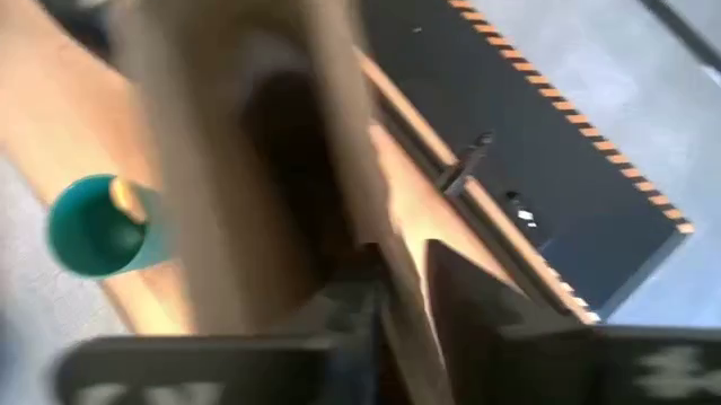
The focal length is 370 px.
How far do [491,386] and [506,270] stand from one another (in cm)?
32.0

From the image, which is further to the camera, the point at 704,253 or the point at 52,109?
the point at 704,253

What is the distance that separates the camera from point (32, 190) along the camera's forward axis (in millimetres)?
373

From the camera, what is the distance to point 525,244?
350mm

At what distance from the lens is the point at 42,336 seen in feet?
1.17

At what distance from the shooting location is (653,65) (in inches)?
48.34

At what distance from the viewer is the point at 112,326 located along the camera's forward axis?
357 millimetres

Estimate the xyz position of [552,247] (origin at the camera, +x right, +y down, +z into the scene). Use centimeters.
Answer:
(18.9, 4.4, 35.9)

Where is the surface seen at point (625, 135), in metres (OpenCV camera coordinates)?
(0.869, -0.218, 1.191)

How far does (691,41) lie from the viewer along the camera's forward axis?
49.01 inches

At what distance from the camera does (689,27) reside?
1252mm

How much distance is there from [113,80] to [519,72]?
1.424 ft

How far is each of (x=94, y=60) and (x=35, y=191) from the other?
0.15 metres

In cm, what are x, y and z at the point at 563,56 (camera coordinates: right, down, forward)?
(68.2, -48.8, 122.0)

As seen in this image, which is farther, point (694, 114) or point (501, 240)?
point (694, 114)

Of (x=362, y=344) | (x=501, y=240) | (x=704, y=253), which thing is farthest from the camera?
(x=704, y=253)

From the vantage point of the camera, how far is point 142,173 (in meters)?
0.38

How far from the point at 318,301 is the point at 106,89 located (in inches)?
17.11

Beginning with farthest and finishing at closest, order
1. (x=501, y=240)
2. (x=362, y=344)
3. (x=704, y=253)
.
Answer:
(x=704, y=253)
(x=501, y=240)
(x=362, y=344)

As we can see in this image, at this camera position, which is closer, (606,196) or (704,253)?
(606,196)

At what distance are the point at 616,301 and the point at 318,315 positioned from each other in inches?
15.65

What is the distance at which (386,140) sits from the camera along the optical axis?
1.223 ft

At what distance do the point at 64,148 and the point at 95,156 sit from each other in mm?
34
